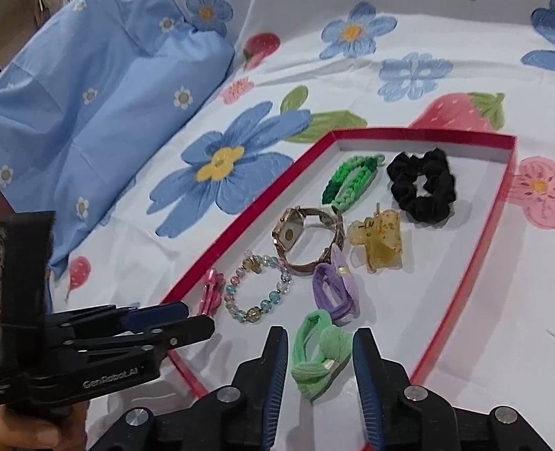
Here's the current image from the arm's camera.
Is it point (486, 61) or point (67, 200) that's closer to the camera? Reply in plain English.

Point (486, 61) is in front.

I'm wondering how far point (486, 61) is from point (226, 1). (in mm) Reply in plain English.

I get 576 mm.

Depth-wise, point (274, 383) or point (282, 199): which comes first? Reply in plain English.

Point (274, 383).

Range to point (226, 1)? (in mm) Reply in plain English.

Roughly 576 mm.

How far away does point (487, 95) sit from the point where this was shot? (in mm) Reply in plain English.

Depth: 257 mm.

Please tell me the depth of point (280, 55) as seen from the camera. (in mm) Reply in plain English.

That's 569 mm.

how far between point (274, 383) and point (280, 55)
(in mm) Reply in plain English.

~626 mm

